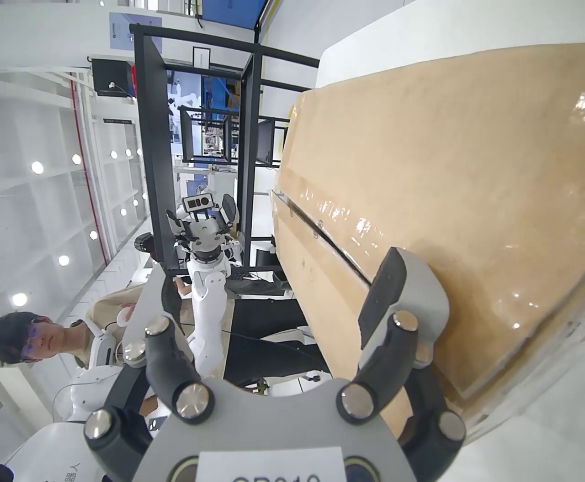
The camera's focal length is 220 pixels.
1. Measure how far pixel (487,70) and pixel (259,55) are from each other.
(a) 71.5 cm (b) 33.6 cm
(a)
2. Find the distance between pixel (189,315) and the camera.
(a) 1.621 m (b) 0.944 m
(b)
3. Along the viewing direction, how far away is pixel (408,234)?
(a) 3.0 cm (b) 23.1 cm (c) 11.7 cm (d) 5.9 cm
(c)
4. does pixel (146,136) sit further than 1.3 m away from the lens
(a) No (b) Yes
(a)
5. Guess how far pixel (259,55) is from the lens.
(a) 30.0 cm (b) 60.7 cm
(b)
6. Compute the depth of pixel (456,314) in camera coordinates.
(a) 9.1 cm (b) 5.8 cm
(a)
